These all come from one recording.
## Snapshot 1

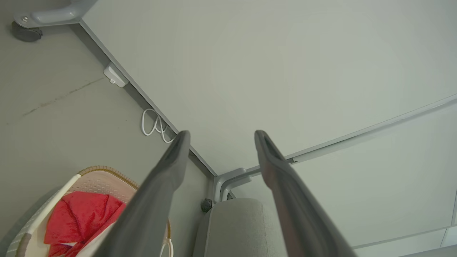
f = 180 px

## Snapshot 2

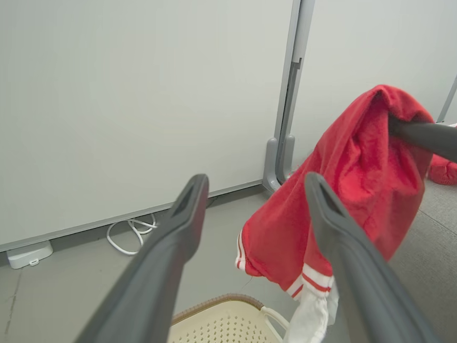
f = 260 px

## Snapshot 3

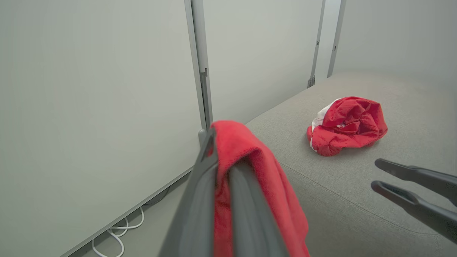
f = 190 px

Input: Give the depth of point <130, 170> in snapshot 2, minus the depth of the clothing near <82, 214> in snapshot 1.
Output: 34.9 centimeters.
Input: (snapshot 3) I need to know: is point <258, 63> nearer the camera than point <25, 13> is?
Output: No.
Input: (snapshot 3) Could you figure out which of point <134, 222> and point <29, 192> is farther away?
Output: Point <134, 222>.
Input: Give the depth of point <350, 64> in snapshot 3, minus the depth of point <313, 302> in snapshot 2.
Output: 108.8 centimeters.
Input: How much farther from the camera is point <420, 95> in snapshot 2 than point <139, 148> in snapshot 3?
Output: 45.5 centimeters.
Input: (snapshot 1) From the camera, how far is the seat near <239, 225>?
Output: 62.0 centimeters.
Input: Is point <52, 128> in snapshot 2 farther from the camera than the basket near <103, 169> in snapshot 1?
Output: Yes.
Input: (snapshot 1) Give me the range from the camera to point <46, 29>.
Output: 52.6 centimeters.
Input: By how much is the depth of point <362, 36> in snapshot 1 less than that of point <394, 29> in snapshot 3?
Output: 43.2 centimeters.
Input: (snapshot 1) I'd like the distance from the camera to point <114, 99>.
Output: 66.8 centimeters.
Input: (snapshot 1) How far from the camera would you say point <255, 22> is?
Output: 56.3 centimeters.
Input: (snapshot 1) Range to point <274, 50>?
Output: 60.8 centimeters.
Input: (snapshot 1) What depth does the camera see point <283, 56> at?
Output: 61.7 centimeters.
